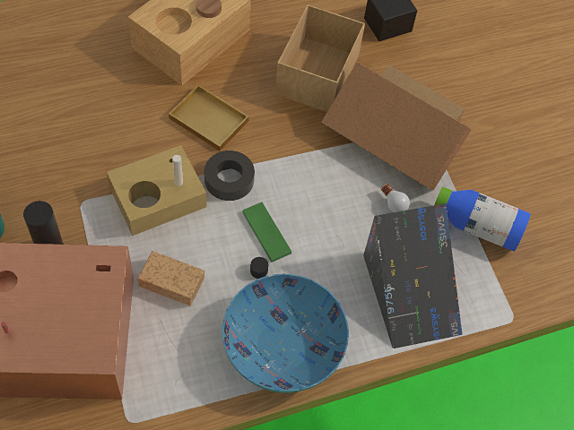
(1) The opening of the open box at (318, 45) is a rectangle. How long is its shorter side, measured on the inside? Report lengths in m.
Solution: 0.076 m
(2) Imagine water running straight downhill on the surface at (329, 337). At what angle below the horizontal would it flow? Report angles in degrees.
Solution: 37°
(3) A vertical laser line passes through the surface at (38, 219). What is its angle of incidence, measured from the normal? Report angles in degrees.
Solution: 0°
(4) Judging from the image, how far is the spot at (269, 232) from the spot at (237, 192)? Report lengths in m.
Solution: 0.063 m
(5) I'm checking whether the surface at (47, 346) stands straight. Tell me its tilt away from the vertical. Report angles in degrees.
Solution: 90°
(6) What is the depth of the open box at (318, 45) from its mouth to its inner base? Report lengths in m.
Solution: 0.061 m
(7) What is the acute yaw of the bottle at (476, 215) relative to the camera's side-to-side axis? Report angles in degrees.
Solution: 24°
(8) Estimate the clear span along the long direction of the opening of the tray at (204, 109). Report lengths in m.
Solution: 0.077 m
